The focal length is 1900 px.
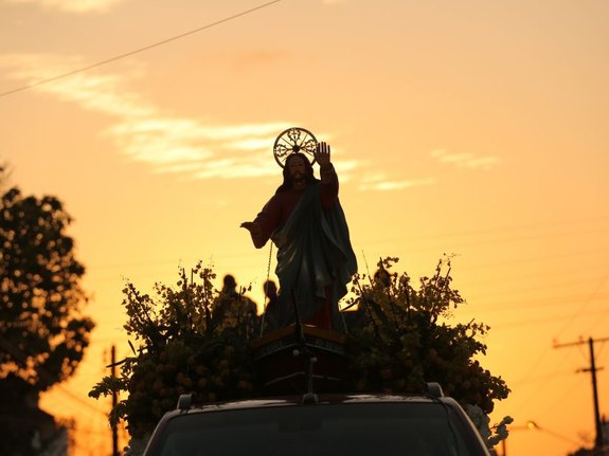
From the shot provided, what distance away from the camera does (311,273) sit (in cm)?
1542

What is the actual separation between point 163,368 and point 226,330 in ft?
1.99

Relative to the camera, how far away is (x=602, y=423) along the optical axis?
7887cm

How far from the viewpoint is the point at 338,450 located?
8.59 meters

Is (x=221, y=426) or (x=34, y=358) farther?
(x=34, y=358)

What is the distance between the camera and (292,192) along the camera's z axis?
1559 cm

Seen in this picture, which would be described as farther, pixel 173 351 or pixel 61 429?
pixel 61 429

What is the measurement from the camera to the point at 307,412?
347 inches

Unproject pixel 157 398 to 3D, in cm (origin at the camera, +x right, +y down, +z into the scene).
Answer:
(-92, 106, 1185)

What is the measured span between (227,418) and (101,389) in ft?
11.3

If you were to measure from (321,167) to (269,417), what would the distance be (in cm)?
625

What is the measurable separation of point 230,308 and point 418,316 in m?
1.41

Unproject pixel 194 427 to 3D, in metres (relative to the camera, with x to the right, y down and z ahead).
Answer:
(-0.52, 0.94, 8.90)

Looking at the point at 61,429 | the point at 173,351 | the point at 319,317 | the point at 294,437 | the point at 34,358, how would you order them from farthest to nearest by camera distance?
the point at 61,429
the point at 34,358
the point at 319,317
the point at 173,351
the point at 294,437

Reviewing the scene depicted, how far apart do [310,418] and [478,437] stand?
0.77 metres

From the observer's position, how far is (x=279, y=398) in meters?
9.19

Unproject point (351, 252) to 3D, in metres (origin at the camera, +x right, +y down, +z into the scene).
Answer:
(0.38, 0.20, 15.53)

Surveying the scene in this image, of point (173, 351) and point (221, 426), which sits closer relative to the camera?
point (221, 426)

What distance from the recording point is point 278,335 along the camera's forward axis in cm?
1146

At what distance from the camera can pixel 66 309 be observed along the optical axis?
5750cm

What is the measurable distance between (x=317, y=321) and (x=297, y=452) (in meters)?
6.90

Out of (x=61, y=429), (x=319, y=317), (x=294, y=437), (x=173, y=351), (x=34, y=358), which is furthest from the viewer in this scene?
(x=61, y=429)

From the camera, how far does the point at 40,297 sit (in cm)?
5690
